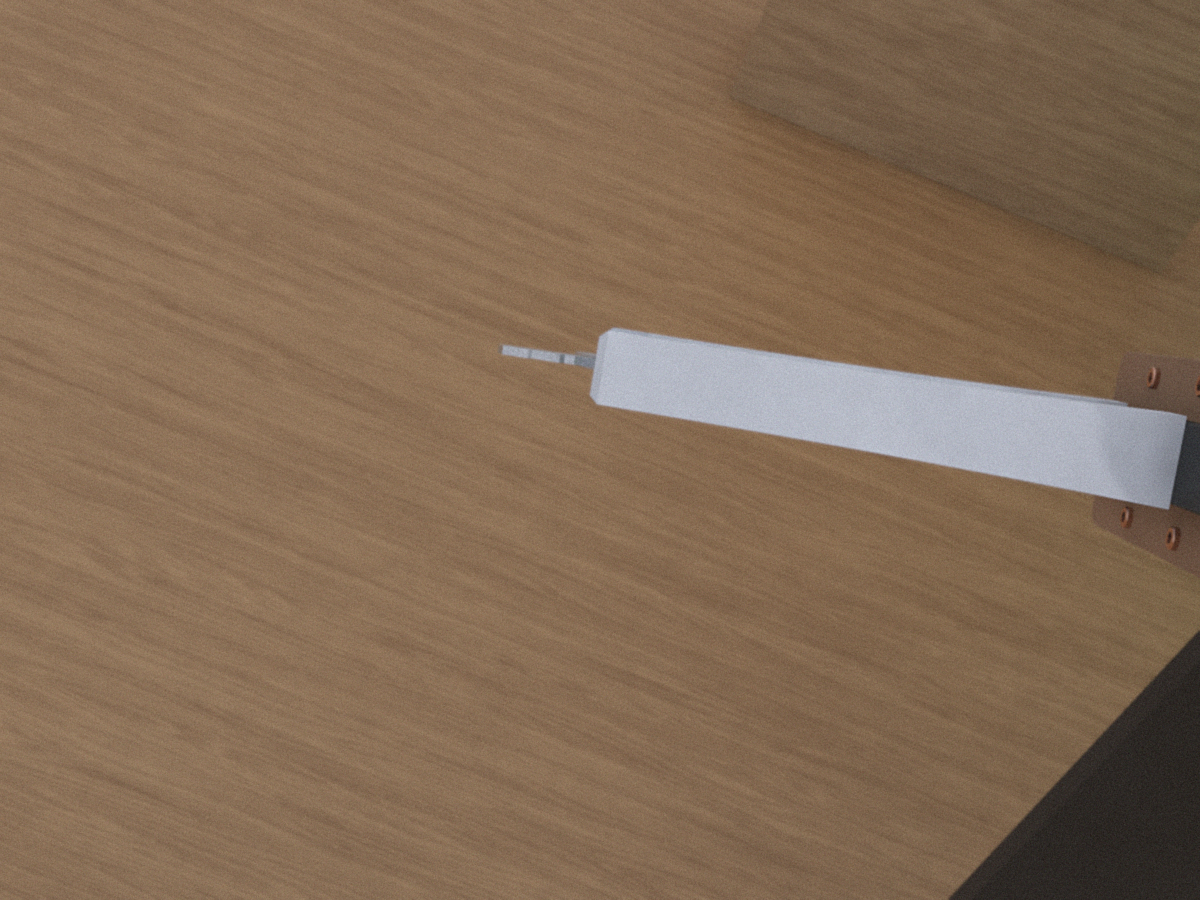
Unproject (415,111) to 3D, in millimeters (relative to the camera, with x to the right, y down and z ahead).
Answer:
(-237, -435, 2152)

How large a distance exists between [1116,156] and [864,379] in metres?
2.053

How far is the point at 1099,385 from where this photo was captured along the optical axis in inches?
85.20

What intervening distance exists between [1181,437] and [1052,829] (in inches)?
23.87

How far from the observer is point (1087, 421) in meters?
0.335

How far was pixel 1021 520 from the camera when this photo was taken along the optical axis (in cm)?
196.3

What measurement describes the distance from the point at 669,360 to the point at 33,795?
1229 millimetres

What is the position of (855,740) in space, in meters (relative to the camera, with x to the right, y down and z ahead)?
(0.258, 0.293, 1.692)

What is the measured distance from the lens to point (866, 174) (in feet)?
7.637

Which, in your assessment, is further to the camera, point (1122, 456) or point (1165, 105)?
point (1165, 105)

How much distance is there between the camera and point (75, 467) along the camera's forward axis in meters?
1.652

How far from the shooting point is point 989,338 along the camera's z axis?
2166 mm

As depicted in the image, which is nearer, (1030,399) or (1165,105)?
(1030,399)

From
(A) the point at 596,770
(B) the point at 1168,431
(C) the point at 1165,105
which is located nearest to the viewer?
(B) the point at 1168,431

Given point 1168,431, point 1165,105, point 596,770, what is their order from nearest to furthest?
point 1168,431, point 596,770, point 1165,105

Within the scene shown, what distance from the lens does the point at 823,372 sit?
1.111 ft

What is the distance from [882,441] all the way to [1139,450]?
0.167ft

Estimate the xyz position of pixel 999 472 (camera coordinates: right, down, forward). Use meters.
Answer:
(0.080, 0.005, 0.337)

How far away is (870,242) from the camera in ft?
7.317

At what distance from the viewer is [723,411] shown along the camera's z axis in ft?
1.118

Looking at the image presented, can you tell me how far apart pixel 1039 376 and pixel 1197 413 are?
1.853 meters

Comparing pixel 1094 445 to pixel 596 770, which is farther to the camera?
pixel 596 770

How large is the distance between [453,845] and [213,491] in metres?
0.442
